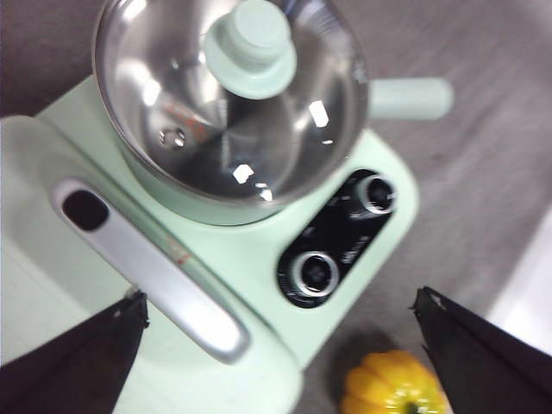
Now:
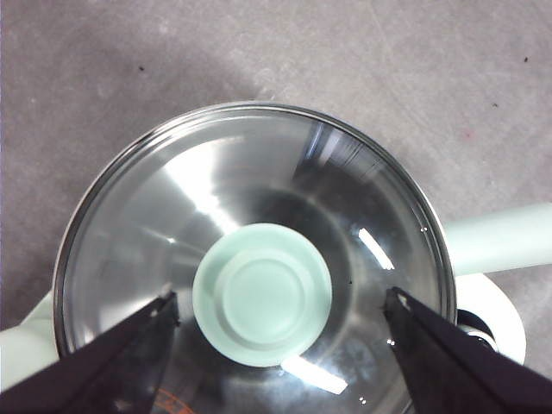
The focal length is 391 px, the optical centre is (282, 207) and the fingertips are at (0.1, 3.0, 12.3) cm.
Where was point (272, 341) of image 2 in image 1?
[266, 46]
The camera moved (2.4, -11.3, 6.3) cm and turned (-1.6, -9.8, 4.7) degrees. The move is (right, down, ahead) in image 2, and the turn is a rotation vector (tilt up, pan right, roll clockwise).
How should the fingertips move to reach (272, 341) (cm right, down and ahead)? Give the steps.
Same point in image 1: (266, 46)
Lens distortion: small
Without the rotation = (266, 46) rotated by (1.6, 9.8, -4.7) degrees = (319, 31)
Shift in y = 31 - 341 = -310 px
Pixels from centre = 31 - 207 = -176 px
Depth = (focal length × move down - pixels from centre × move ahead) / shift = (391 × (-11.3) - (-176) × 6.3) / (-310) = (-4418.3 - (-1108.8)) / (-310) = -3309.5 / (-310) = 10.7 cm
Right of the camera = (x - centre x) × depth / focal length = (272 - 282) × 10.7 / 391 = -0.3 cm
Down from the camera = (y - centre y) × depth / focal length = (341 - 207) × 10.7 / 391 = 3.7 cm
From the fingertips = (right, down, depth) - fingertips = (-0.3, 3.7, 10.7) - (0.1, 3.0, 12.3) = (-0.4, 0.7, -1.6) cm
Between the fingers? yes
